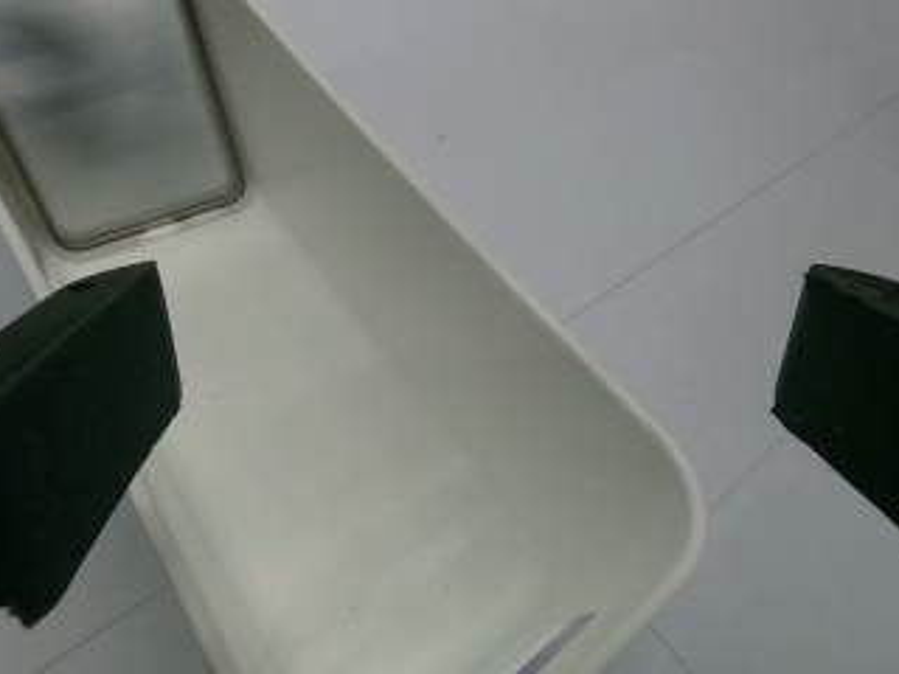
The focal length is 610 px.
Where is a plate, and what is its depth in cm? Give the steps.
Location: (96, 127)
Edge pixels: (0, 128), (204, 65)
Size in pixels = √((204 − 0)² + (128 − 65)²) = 214 px
Physical size ≈ 7.6 cm
Distance from the camera = focal length × physical size / size in pixels = 610 × 7.6 / 214 = 21.7 cm
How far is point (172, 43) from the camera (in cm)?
23.2
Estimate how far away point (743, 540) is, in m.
0.223
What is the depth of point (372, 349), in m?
0.240
